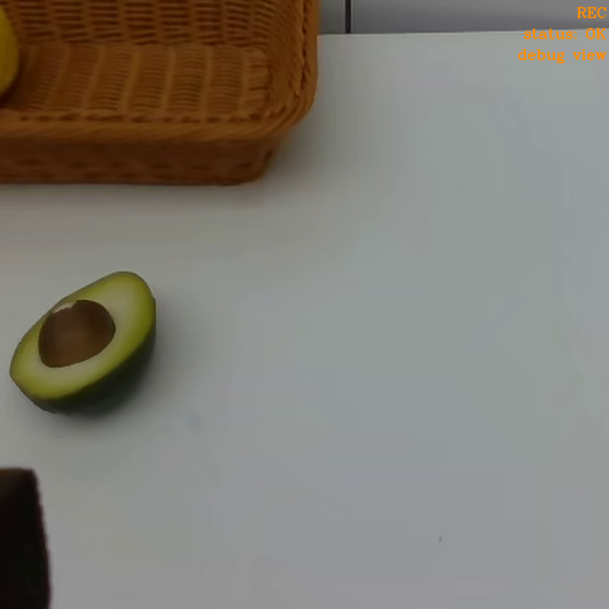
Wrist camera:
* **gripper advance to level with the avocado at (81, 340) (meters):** 0.287
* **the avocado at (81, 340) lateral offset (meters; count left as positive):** 0.124
